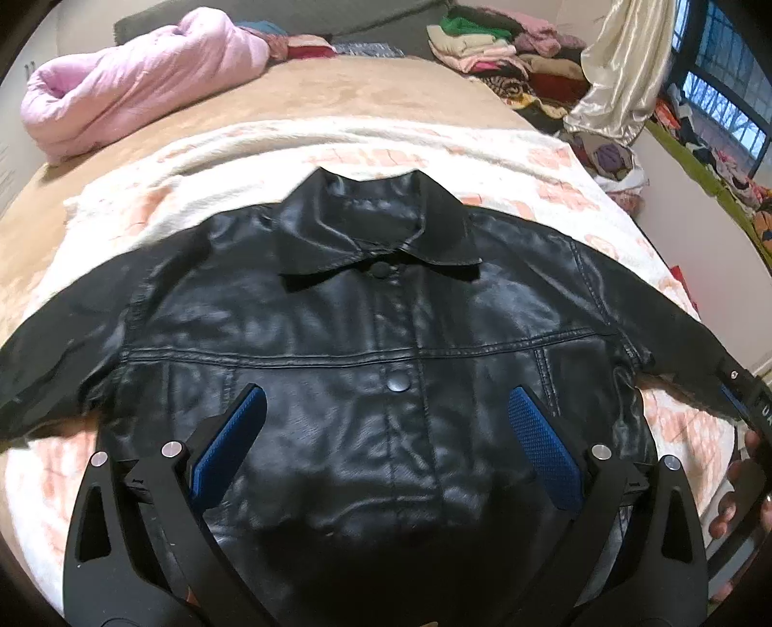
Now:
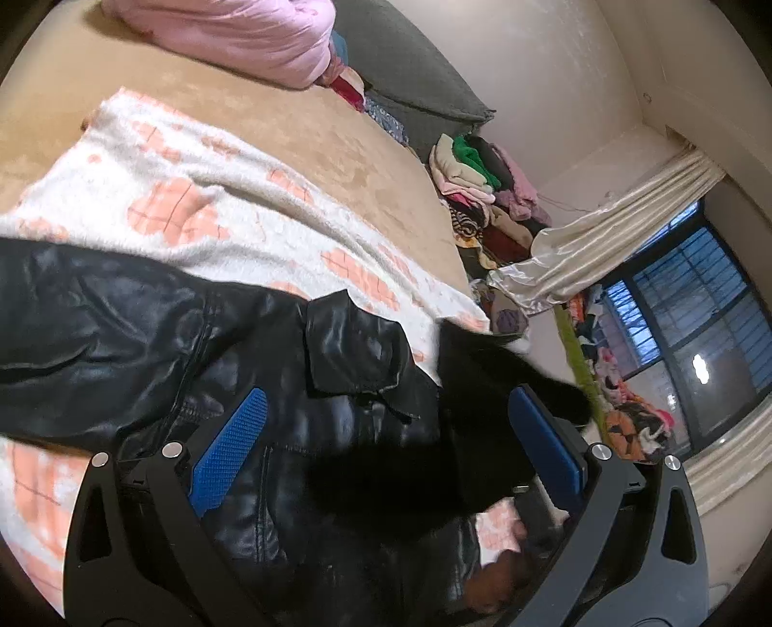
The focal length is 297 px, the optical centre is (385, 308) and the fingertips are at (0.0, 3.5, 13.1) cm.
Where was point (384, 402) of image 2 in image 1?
[418, 261]
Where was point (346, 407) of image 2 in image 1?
[350, 284]
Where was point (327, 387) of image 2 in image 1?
[311, 269]
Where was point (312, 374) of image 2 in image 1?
[289, 264]
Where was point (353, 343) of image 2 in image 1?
[344, 213]
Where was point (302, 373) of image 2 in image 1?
[277, 269]
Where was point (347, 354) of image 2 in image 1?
[335, 226]
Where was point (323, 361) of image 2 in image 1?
[301, 244]
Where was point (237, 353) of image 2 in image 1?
[191, 280]
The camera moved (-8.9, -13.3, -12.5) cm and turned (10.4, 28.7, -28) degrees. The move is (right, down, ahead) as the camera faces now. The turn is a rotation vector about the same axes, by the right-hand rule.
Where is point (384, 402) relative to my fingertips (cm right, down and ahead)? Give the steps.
Match in image 1: (418, 261)
Lens distortion: small
Without the rotation = (418, 261) rotated by (-10.4, -28.7, 28) degrees = (276, 297)
Disparity in x = 276 − 384 = -108 px
Pixels from centre = 276 − 385 = -109 px
Depth = (focal length × move right − pixels from centre × move ahead) ÷ disparity = (297 × (-8.9) − (-109) × (-12.5)) ÷ (-108) = (-2643.3 − 1362.5) ÷ (-108) = -4005.8 ÷ (-108) = 37.1 cm
Right of the camera ≈ -0.1 cm
Down from the camera ≈ 12.2 cm
From the fingertips = (right, down, depth) − fingertips = (-0.1, 12.2, 37.1) − (0.0, 3.5, 13.1) = (-0.1, 8.7, 24.0) cm
If I closed now, would that point be between the fingertips? no
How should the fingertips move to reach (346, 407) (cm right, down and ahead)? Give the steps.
Match in image 1: (350, 284)
Lens distortion: small
Without the rotation = (350, 284) rotated by (-10.4, -28.7, 28) degrees = (187, 280)
Disparity in x = 187 − 346 = -159 px
Pixels from centre = 187 − 385 = -198 px
Depth = (focal length × move right − pixels from centre × move ahead) ÷ disparity = (297 × (-8.9) − (-198) × (-12.5)) ÷ (-159) = (-2643.3 − 2475) ÷ (-159) = -5118.3 ÷ (-159) = 32.2 cm
Right of the camera ≈ -4.5 cm
Down from the camera ≈ 11.3 cm
From the fingertips = (right, down, depth) − fingertips = (-4.5, 11.3, 32.2) − (0.0, 3.5, 13.1) = (-4.5, 7.8, 19.1) cm
If I closed now, would that point be between the fingertips? no
